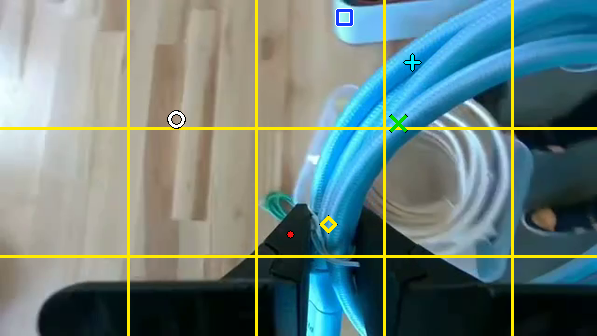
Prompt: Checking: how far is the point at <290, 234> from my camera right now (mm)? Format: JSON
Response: {"answer_mm": 78}

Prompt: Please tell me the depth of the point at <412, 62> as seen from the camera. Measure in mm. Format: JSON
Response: {"answer_mm": 76}

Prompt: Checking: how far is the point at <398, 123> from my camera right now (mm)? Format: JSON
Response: {"answer_mm": 77}

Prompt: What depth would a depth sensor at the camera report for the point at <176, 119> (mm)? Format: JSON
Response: {"answer_mm": 387}

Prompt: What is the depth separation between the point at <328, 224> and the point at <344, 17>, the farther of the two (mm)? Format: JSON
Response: {"answer_mm": 247}

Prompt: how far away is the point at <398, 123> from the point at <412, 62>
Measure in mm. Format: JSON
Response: {"answer_mm": 16}

